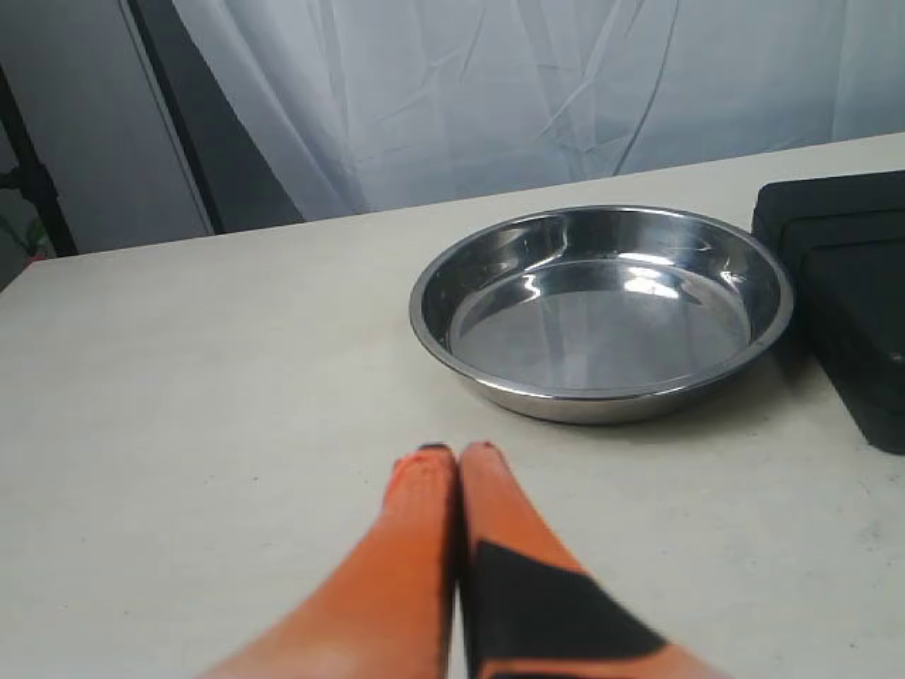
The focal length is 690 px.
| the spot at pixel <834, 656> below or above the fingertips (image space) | below |
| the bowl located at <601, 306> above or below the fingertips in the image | above |
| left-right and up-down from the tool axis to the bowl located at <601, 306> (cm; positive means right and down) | 10.6, 10.1 |
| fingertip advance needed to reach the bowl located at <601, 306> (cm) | 36.4 |
